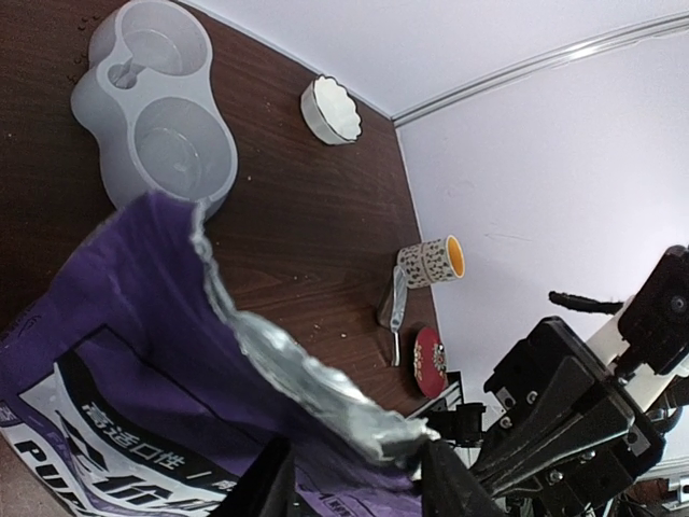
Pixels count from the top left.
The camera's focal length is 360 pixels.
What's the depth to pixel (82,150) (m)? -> 0.282
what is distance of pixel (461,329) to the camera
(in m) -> 0.871
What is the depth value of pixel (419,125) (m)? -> 0.949
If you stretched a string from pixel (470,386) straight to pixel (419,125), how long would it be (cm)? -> 71.4
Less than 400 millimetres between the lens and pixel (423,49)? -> no
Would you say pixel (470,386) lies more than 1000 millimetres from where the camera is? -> no
